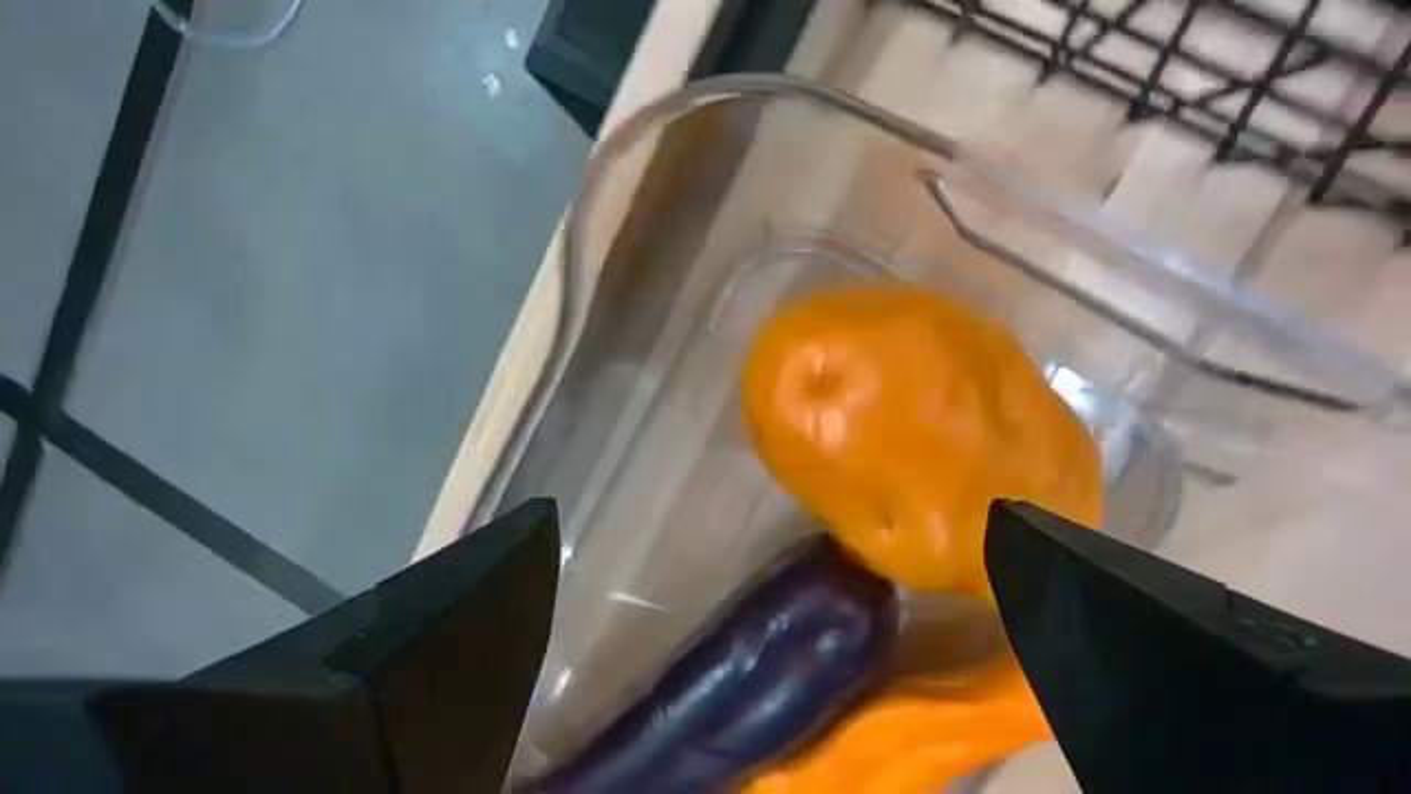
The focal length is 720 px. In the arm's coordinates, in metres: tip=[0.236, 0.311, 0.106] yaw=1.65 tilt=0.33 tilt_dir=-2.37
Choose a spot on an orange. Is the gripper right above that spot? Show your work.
Orange: at (916, 431)
Where the gripper would land: (810, 463)
Gap right in the picture ≈ 0.023 m
Gap up in the picture ≈ 0.008 m
Picture right, in the arm's axes = (cos(yaw), sin(yaw)) = (cos(1.65), sin(1.65)) = (-0.079, 0.997)
Picture up, in the arm's axes = (-sin(yaw), cos(yaw)) = (-0.997, -0.079)
Move = gap right × picture right + gap up × picture up = 0.023 × (-0.079, 0.997) + 0.008 × (-0.997, -0.079) = (-0.010, 0.022) m
Target = tip + move = (0.236, 0.311) + (-0.010, 0.022) = (0.226, 0.333) m
Length of the move = √((-0.010)² + 0.022²) = 0.024 m
Lined up (within 0.02 m)? 0.024 ≥ 0.02, so no
